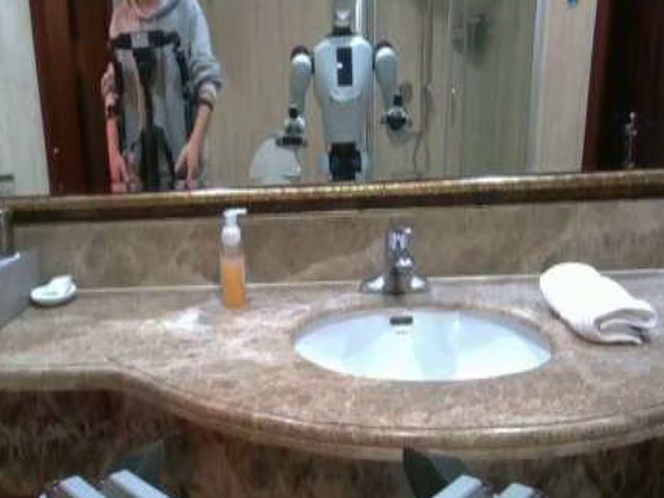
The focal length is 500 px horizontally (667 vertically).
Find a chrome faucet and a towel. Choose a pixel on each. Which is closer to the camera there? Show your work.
Chrome faucet: at (399, 278), depth ~ 106.6 cm
Towel: at (596, 307), depth ~ 83.0 cm
Compare the depths: 83.0 < 106.6
Answer: towel
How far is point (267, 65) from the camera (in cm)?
337.7
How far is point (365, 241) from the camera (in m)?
1.149
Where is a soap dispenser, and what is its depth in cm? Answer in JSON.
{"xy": [233, 261], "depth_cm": 105.9}
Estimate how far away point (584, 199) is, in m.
1.096
